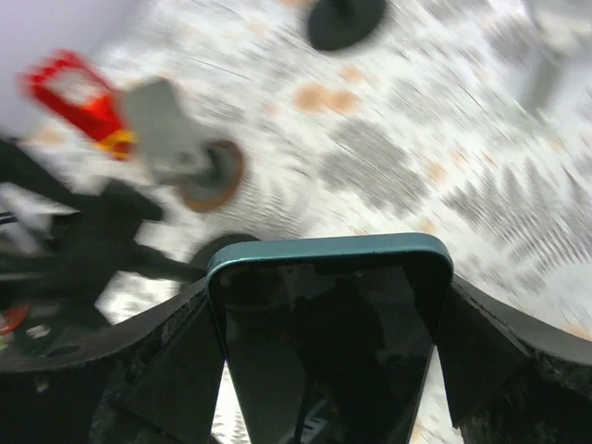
- Give me the depth of the teal-framed dark-screen phone @ (x=331, y=342). (Unit: centimetres) A rough figure will do. Tell me briefly.
- The range from the camera to the teal-framed dark-screen phone @ (x=331, y=342) is 13 centimetres.
- What depth would a depth sensor at the camera report for point (x=416, y=210), in centimetres? A rough figure will do. Tell me briefly.
- In camera coordinates, point (x=416, y=210) has a depth of 37 centimetres.
- Q: distance between the teal-framed dark-screen phone @ (x=331, y=342) and point (x=216, y=359), in centimetres? A rough figure will do. Tell me briefly.
- The real-world distance between the teal-framed dark-screen phone @ (x=331, y=342) and point (x=216, y=359) is approximately 4 centimetres.
- Give the depth of point (x=216, y=359) relative to the camera. (Unit: centimetres) A rough figure will do. Tell me briefly.
- Point (x=216, y=359) has a depth from the camera of 13 centimetres.
- Estimate how far from the lens point (x=577, y=57) is. (Unit: centimetres) A rough figure will do. Tell me briefly.
- The camera sees point (x=577, y=57) at a depth of 36 centimetres.
- How far is point (x=104, y=34) from where the picture was taken, in centimetres? A rough figure will do. Tell me briefly.
- From the viewpoint of this photo, point (x=104, y=34) is 73 centimetres away.
